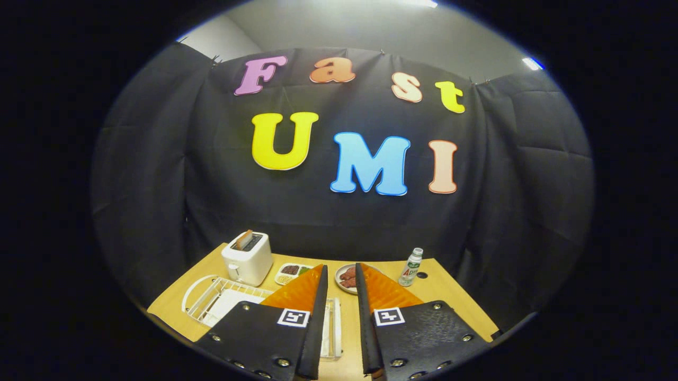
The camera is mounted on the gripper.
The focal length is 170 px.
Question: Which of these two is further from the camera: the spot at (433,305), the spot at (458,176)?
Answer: The spot at (458,176).

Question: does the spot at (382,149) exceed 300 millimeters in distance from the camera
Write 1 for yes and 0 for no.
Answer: 1

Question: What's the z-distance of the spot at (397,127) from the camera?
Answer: 743 millimeters.

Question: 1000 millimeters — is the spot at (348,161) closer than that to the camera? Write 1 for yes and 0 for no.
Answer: 1

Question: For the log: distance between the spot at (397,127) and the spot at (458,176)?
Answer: 448 millimeters.

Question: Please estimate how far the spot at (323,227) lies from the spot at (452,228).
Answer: 712 millimeters.

